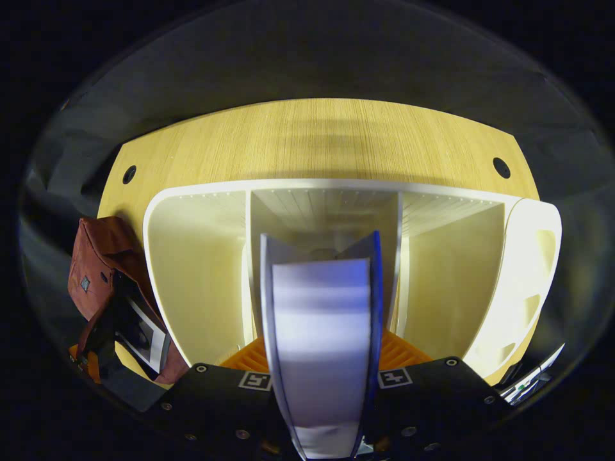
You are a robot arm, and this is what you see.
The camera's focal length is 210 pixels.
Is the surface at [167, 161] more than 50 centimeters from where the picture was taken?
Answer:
Nope.
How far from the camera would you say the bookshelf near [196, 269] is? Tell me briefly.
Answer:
It's about 17.6 centimeters away.
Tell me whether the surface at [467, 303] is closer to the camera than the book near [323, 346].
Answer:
Nope.
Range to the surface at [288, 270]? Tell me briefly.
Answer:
Roughly 7.0 centimeters.
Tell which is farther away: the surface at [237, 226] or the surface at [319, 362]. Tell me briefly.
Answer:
The surface at [237, 226] is further.
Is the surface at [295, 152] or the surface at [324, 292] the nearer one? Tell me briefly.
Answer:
The surface at [324, 292] sits closer.
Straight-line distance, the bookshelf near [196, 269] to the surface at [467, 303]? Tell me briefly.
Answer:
My estimate is 24.8 centimeters.
